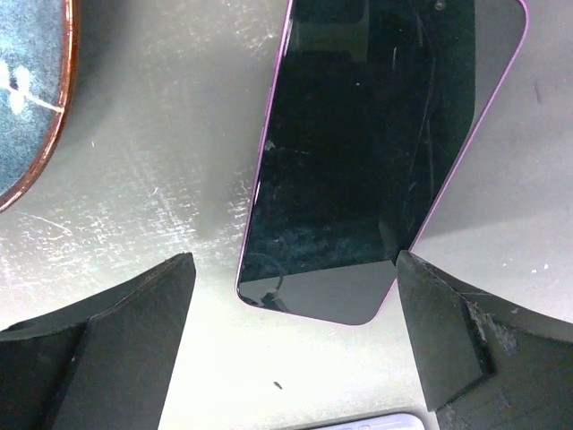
Along the approach axis only, how far from the fingertips to the phone at (356, 148)? (in cm) Answer: 1.9
Is the phone at (356, 148) to the gripper's left or to its right? Answer: right
